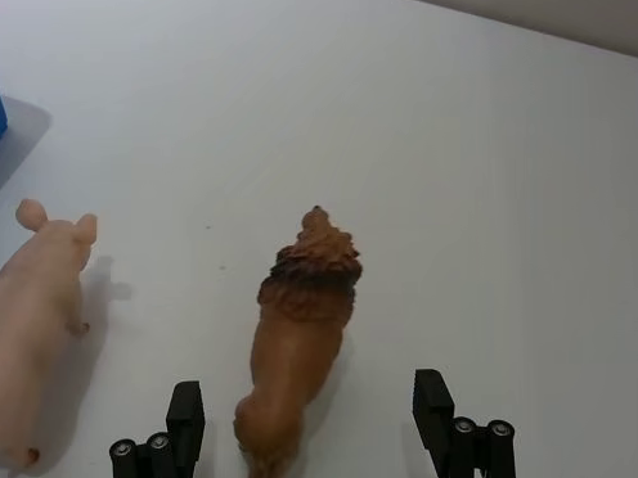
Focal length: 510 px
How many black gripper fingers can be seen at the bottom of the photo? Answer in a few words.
Two gripper fingers.
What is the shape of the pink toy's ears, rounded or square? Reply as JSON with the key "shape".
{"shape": "rounded"}
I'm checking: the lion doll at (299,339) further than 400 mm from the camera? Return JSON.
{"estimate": false}
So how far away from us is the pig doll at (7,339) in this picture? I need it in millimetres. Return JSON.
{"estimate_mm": 149}
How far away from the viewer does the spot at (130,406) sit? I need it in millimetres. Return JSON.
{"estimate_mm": 191}
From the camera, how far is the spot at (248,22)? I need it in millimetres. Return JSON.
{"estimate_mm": 369}
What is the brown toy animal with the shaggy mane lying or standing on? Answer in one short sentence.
It is on a plain white surface.
